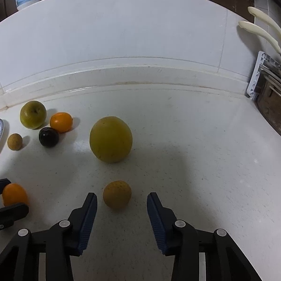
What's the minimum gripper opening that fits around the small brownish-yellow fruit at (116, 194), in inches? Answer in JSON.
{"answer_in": 1.0}

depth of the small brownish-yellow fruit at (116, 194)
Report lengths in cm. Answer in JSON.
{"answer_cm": 12.4}

